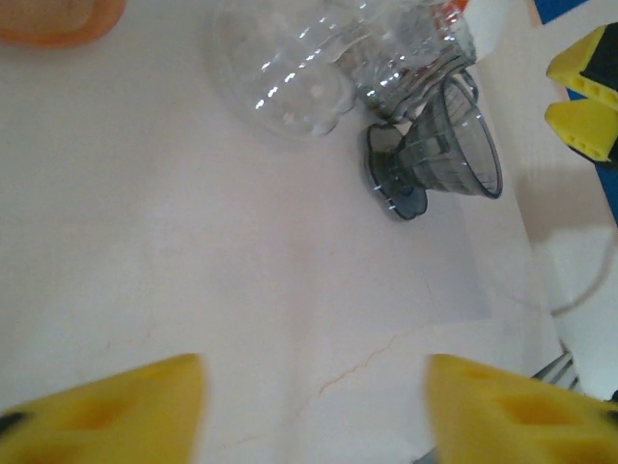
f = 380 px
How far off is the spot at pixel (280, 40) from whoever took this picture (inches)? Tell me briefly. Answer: 11.4 inches.
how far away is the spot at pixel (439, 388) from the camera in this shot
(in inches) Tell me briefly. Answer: Looks like 3.3 inches.
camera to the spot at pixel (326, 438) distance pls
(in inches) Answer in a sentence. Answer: That's 8.4 inches.
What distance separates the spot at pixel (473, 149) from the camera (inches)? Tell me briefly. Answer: About 12.8 inches.
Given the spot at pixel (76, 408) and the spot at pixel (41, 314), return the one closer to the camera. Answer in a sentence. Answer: The spot at pixel (76, 408) is closest.
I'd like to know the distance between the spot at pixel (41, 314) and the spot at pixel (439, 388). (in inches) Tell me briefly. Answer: 5.3 inches
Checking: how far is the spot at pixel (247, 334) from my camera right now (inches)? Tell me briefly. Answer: 7.7 inches from the camera.
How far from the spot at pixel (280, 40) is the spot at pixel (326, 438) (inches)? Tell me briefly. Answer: Just about 10.9 inches.
